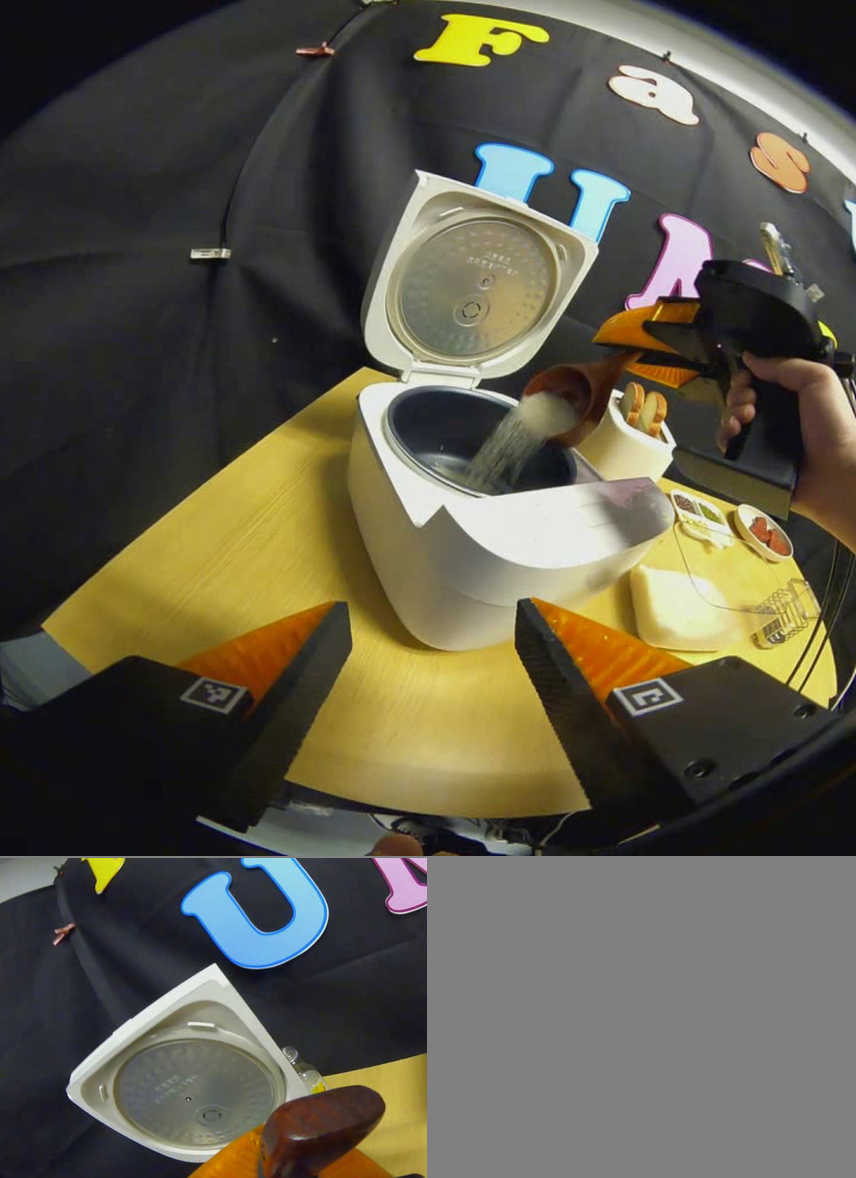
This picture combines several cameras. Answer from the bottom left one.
Of the surface at (x=243, y=1164) and the surface at (x=296, y=880), the one with the larger depth is the surface at (x=296, y=880).
Straight-line distance, the surface at (x=243, y=1164) to the surface at (x=159, y=874): 62.0 cm.
The surface at (x=159, y=874) has a depth from the camera of 47.1 cm.
